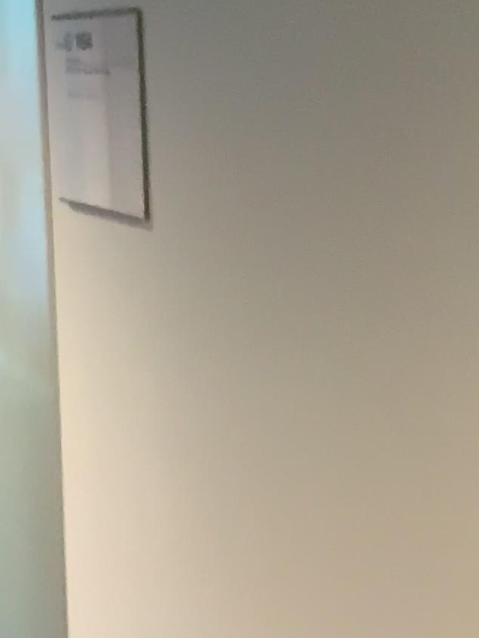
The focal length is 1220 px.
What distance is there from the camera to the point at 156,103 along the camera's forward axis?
1153 millimetres

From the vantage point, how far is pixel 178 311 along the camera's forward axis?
3.86 ft

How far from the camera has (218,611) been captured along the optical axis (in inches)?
46.8

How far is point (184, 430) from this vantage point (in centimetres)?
120

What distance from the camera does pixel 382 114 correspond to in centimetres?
86

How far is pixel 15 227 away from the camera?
61.6 inches

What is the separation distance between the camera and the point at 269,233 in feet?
3.33

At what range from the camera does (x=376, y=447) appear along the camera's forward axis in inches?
36.4

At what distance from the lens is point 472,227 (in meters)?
0.79
